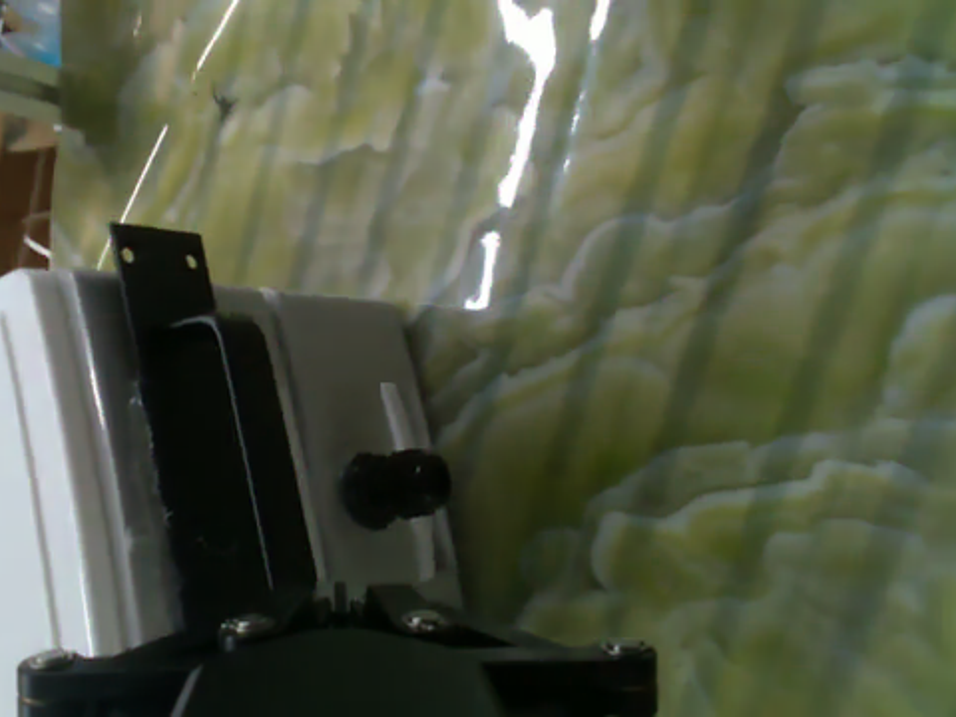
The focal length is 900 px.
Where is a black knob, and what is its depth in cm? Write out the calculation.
Pixel: (395, 486)
Edge pixels: (344, 494), (451, 483)
Size in the image = sqrt((451 - 344)^2 + (494 - 483)^2) = 108 px
Real size: about 4.0 cm
Depth = focal length * real size / size in the image = 900 * 4.0 / 108 = 33.3 cm
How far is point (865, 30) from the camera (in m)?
0.316
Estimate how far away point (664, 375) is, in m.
0.354
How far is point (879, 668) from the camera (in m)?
0.311
